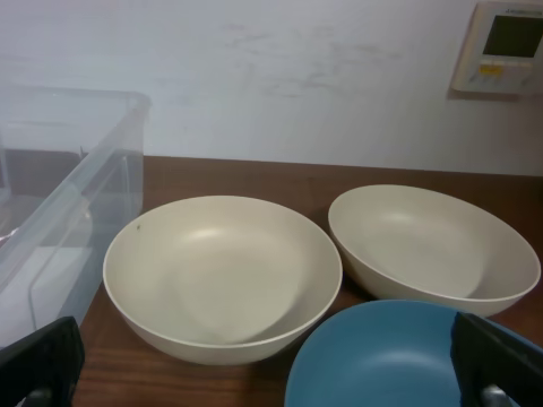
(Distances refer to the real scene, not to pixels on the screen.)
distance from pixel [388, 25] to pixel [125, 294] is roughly 50 centimeters
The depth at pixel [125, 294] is 29 centimeters.
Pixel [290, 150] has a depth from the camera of 62 centimeters.
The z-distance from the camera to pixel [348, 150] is 63 centimeters.
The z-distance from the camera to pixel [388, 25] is 53 centimeters.
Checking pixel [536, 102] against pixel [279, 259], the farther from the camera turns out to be pixel [536, 102].
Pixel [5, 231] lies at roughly 38 centimeters from the camera.
